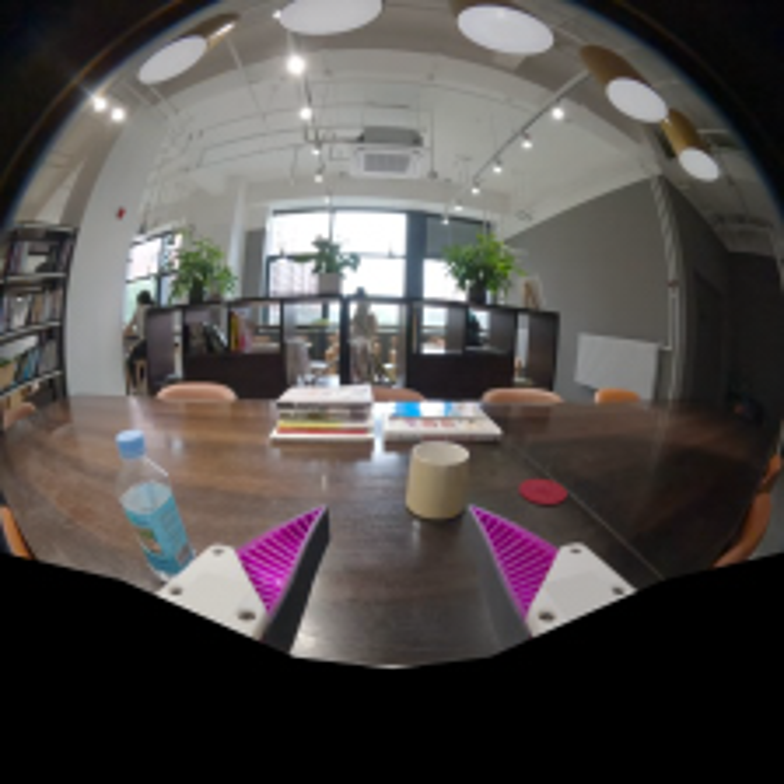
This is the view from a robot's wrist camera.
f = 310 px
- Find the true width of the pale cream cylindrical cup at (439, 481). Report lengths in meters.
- It measures about 0.081 meters.
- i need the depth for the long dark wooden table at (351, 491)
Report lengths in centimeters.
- About 47.0 centimeters from the camera.
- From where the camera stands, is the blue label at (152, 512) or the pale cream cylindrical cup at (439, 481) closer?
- The blue label is in front.
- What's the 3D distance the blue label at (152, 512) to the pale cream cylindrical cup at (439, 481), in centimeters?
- 34.1 centimeters or so.
